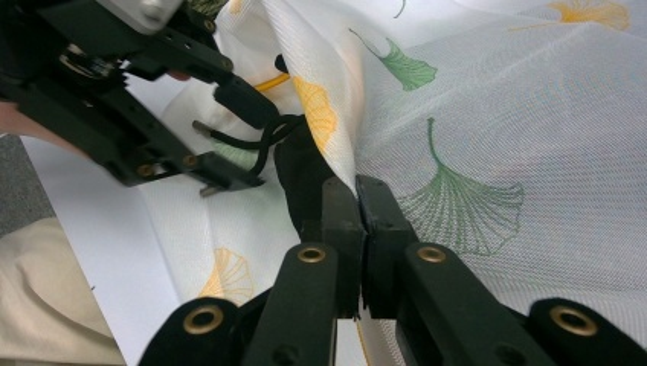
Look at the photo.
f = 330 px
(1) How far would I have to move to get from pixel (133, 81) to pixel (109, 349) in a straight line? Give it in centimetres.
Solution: 21.7
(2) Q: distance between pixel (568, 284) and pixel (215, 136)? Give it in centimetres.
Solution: 22.5
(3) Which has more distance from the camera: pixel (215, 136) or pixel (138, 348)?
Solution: pixel (215, 136)
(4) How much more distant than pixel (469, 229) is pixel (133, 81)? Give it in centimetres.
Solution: 9.8
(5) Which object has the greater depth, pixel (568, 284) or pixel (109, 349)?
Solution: pixel (109, 349)
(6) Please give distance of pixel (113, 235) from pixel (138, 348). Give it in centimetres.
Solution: 7.5
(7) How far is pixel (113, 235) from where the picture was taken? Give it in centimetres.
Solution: 21.8
